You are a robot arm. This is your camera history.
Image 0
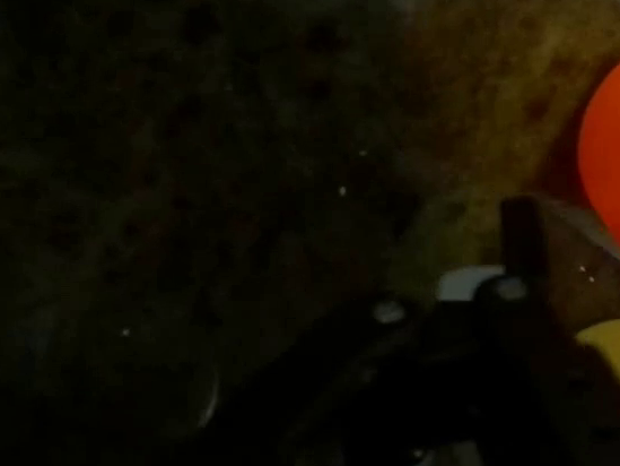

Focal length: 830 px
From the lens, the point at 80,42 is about 17.4 cm away.
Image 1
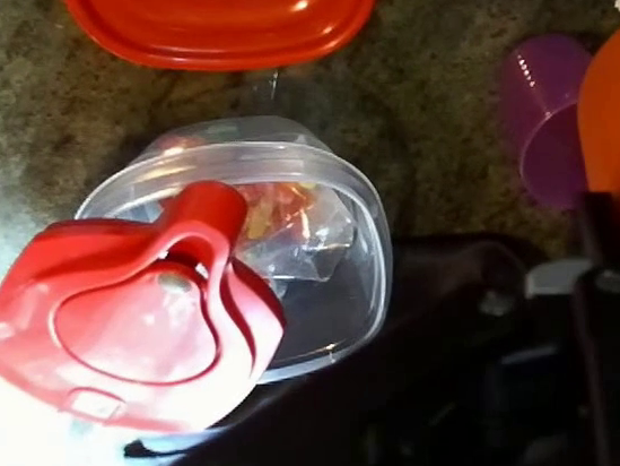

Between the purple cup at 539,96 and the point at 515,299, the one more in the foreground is the point at 515,299.
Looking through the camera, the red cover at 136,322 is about 43.4 cm away.
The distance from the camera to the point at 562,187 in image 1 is 44.1 cm.
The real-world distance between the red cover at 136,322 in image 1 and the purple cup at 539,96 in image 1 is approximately 23.3 cm.
